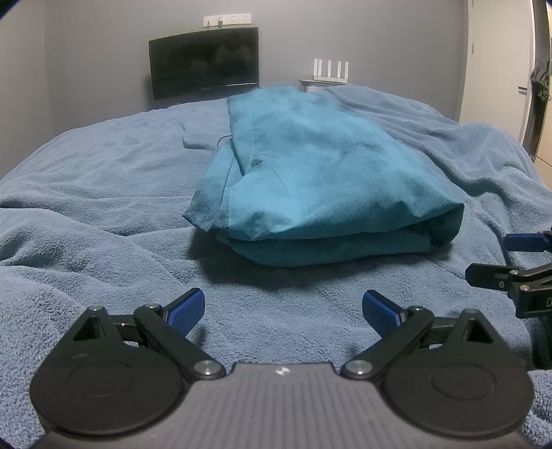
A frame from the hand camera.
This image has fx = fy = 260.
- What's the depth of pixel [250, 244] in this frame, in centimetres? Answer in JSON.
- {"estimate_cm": 22.4}
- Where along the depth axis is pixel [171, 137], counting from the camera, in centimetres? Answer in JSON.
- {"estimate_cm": 59.7}
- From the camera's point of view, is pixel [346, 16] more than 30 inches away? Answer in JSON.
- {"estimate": true}
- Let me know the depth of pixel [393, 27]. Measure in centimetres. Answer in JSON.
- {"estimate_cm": 165.7}
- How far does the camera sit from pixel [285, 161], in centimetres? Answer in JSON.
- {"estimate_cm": 30.2}
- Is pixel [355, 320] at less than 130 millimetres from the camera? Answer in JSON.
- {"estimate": false}
